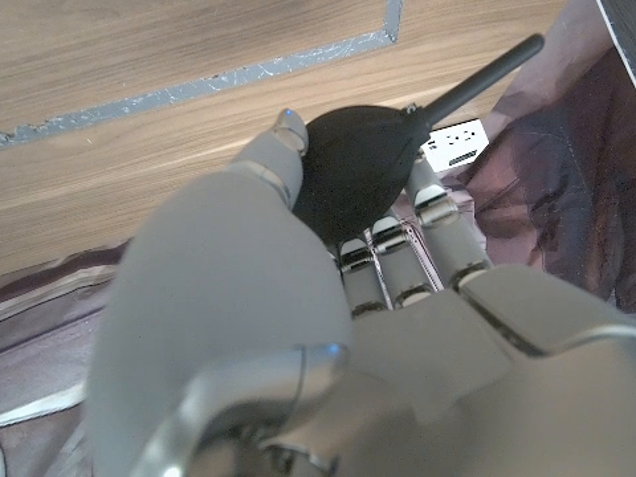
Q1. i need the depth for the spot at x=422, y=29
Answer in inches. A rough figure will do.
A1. 12 inches

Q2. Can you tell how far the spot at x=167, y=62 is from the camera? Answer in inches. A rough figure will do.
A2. 11 inches

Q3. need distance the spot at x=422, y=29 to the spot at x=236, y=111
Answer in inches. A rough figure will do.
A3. 8 inches

